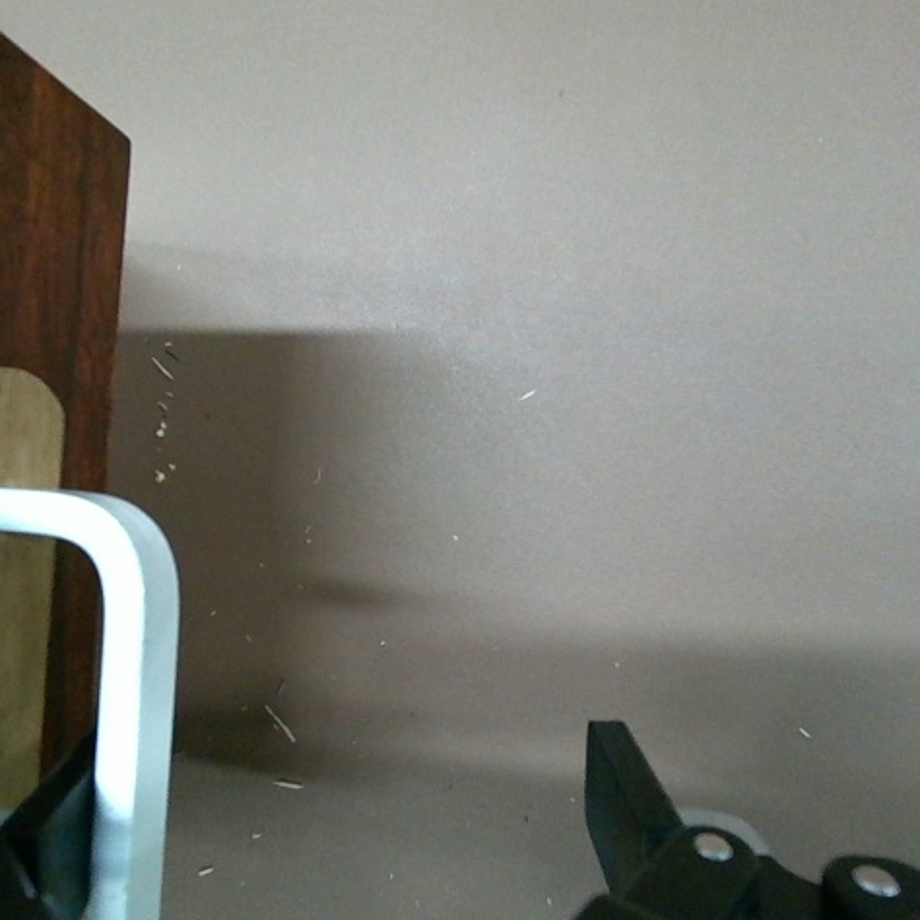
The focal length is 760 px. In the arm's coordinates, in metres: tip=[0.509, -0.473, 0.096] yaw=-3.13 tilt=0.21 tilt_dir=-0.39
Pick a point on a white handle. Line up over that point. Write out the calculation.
White handle: pixel (123, 540)
Where the gripper would land: (445, 633)
Offset right in the image ≈ -0.027 m
Offset up in the image ≈ 0.051 m
Image right, in the arm's axes = (cos(yaw), sin(yaw)) = (cos(-3.13), sin(-3.13)) = (-1.000, -0.012)
Image up, in the arm's axes = (-sin(yaw), cos(yaw)) = (0.012, -1.000)
Move = offset right × image right + offset up × image up = -0.027 × (-1.000, -0.012) + 0.051 × (0.012, -1.000) = (0.028, -0.051) m
New position = tip + move = (0.509, -0.473) + (0.028, -0.051) = (0.537, -0.524) m
Length of the move = √(0.028² + (-0.051)²) = 0.058 m
Lined up before moving (within 0.02 m)? 0.058 ≥ 0.02, so no
